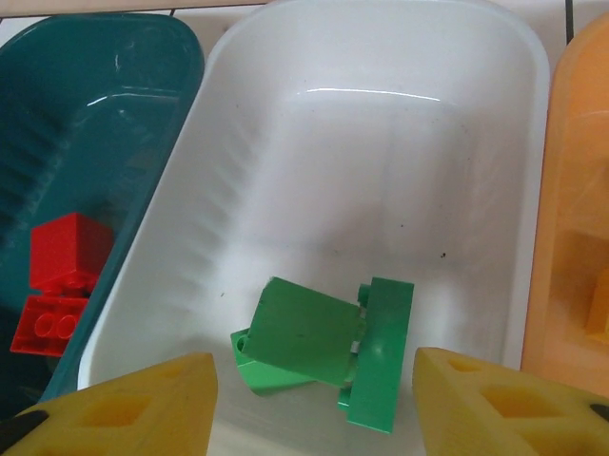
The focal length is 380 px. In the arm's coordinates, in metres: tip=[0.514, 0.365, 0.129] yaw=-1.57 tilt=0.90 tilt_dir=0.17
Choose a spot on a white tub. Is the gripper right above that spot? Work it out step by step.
White tub: at (381, 142)
Going straight down, the gripper lands at: (345, 380)
Error right in the image ≈ 0.025 m
Error up in the image ≈ 0.137 m
Image right, in the arm's axes = (cos(yaw), sin(yaw)) = (cos(-1.57), sin(-1.57)) = (0.001, -1.000)
Image up, in the arm's axes = (-sin(yaw), cos(yaw)) = (1.000, 0.001)
Move = error right · image right + error up · image up = 0.025 · (0.001, -1.000) + 0.137 · (1.000, 0.001) = (0.137, -0.025) m
Target = tip + move = (0.514, 0.365) + (0.137, -0.025) = (0.651, 0.340) m
Distance to move = √(0.137² + (-0.025)²) = 0.139 m
Lined up (within 0.02 m)? 0.139 ≥ 0.02, so no
